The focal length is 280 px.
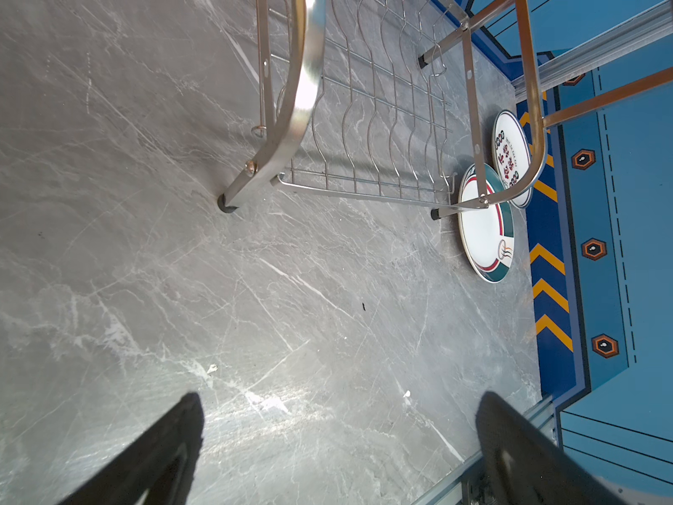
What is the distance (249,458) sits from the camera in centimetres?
24.1

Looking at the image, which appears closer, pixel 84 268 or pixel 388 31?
pixel 84 268

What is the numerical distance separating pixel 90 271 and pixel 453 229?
0.453 metres

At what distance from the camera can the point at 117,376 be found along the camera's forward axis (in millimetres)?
194

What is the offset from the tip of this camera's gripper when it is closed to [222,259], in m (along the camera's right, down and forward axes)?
(-0.097, -0.044, 0.145)

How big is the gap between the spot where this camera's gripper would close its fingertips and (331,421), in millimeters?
228

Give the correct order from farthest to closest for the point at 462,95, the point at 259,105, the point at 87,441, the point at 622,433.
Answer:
the point at 622,433 > the point at 462,95 > the point at 259,105 > the point at 87,441

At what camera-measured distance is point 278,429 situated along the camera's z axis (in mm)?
259

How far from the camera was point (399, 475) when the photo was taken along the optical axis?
345mm

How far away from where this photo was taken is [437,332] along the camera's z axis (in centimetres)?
41.4

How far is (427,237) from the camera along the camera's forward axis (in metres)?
0.418

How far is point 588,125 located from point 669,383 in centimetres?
52.2

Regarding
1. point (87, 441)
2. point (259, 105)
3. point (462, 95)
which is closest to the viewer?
point (87, 441)

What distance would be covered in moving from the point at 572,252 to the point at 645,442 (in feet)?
1.208

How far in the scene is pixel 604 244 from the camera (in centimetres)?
60.8

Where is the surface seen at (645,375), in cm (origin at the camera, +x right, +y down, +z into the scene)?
(61.8, 22.9, 55.5)

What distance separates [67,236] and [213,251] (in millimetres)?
87

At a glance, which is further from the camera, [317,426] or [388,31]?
[388,31]

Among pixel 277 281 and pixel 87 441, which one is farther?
pixel 277 281

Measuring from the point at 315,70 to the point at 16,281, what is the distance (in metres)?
0.205

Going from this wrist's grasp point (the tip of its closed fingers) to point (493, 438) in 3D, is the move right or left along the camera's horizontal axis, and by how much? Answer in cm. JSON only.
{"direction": "right", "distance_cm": 4.7}

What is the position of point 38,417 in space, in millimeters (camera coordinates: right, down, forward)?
(-175, 91, 172)

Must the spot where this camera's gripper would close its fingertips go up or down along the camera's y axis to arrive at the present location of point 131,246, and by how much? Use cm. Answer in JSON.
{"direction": "up", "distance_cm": 5.3}

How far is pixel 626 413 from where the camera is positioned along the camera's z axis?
1.879 feet

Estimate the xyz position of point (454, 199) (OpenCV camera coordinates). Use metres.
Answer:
(0.202, -0.085, 0.477)

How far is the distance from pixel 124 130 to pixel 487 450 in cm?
27.2

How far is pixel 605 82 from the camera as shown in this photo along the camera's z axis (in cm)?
61.4
